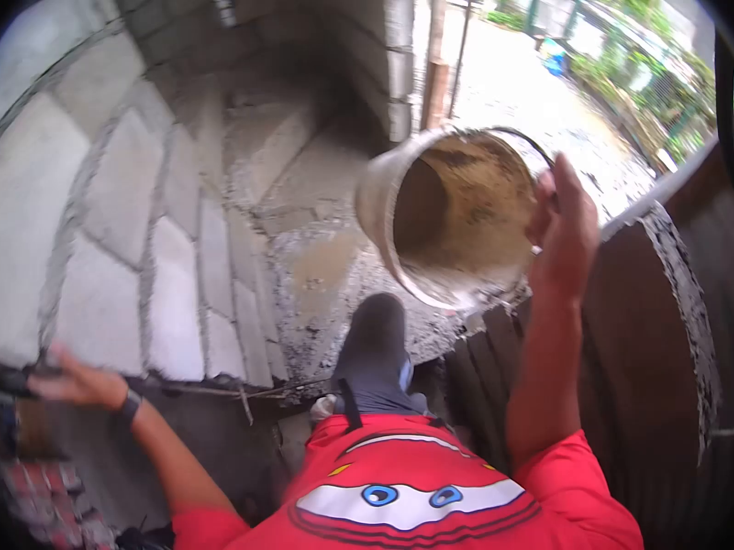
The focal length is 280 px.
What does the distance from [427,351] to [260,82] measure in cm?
159.3

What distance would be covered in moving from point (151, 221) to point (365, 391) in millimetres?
604

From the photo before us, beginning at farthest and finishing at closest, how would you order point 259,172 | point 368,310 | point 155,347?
point 259,172
point 368,310
point 155,347

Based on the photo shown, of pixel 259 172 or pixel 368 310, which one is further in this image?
pixel 259 172

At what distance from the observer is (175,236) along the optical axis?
592mm

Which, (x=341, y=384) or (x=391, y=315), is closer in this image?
(x=341, y=384)

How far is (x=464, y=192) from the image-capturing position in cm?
66.6

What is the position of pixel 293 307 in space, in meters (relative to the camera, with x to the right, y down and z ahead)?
(-0.345, 0.151, 1.291)

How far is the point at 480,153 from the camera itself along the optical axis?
479 mm

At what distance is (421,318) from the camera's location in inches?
57.85

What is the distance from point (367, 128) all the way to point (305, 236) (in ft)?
2.203

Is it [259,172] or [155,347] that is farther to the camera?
[259,172]

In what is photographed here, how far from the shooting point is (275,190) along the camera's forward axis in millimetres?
1234

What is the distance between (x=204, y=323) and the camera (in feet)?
2.089

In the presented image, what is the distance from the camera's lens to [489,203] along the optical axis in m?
0.589

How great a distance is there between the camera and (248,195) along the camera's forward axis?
1.149 m

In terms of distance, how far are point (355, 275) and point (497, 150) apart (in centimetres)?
101.3

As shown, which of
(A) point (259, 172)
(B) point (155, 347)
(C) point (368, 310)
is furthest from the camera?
(A) point (259, 172)

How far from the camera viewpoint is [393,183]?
0.369 m

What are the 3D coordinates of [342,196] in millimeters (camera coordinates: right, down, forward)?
(-119, -387, 1346)

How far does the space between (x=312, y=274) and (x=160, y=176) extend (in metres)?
0.893

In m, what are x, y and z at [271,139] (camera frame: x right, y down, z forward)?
(-0.447, -0.637, 1.163)

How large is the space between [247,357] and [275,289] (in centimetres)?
52.8
